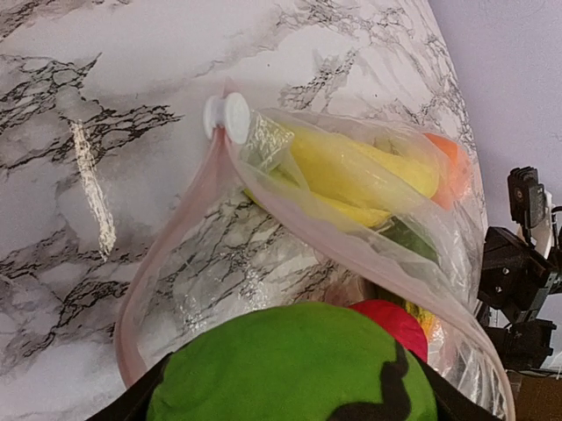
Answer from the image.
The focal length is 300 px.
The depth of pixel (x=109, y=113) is 4.8 in.
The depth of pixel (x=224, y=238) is 6.3 in.
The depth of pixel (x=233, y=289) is 6.4 in.
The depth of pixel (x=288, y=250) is 7.4 in.
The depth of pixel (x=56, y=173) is 4.2 in.
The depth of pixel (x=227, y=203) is 6.4 in.
